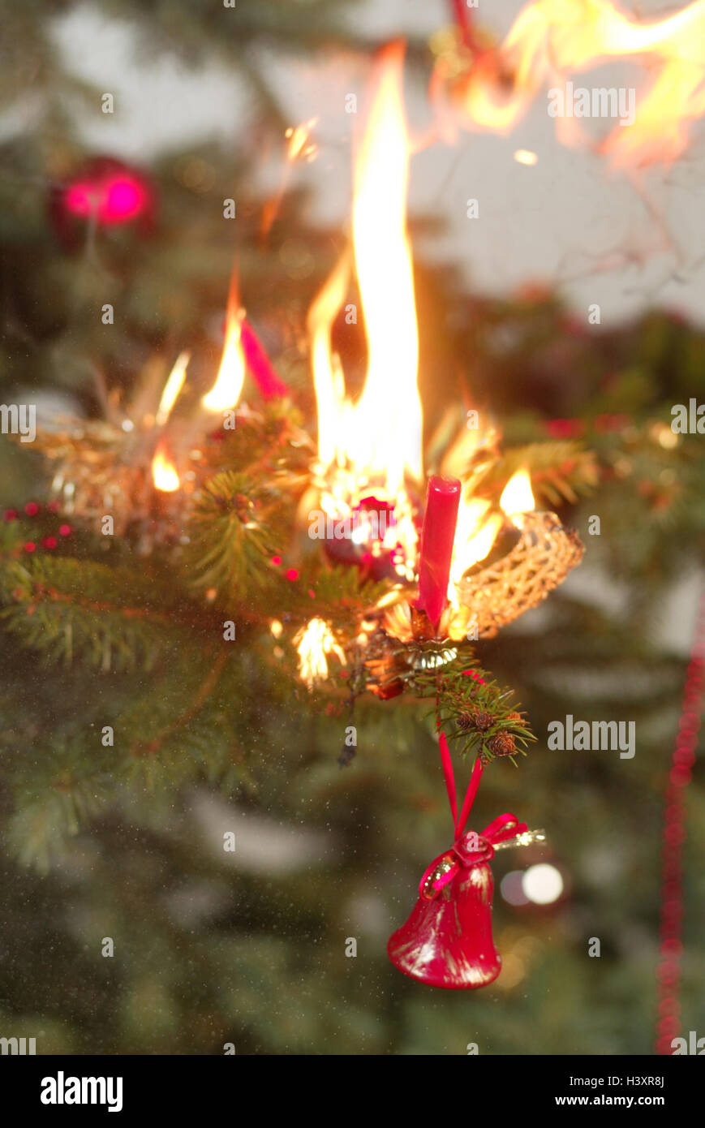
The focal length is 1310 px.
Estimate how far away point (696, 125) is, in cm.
67.8
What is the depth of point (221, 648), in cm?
54.5
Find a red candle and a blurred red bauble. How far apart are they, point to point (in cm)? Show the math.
Red candle: at (436, 545), depth ≈ 44.3 cm
Blurred red bauble: at (101, 199), depth ≈ 63.4 cm
Gap across the image ≈ 22.6 cm
Depth gap = 63.4 - 44.3 = 19.1 cm
Straight-line distance = √(gap across the image² + depth gap²) = √(22.6² + 19.1²) = 29.6 cm
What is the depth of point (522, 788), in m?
0.67
